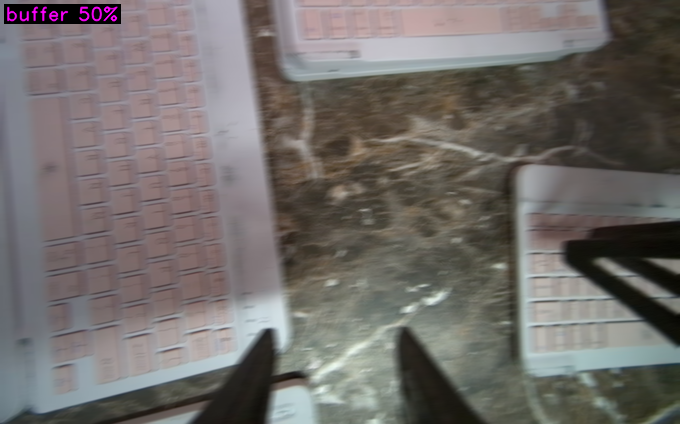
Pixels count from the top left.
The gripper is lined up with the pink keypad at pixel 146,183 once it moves 12cm to the left and 3cm up.
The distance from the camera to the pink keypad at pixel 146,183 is 15cm.
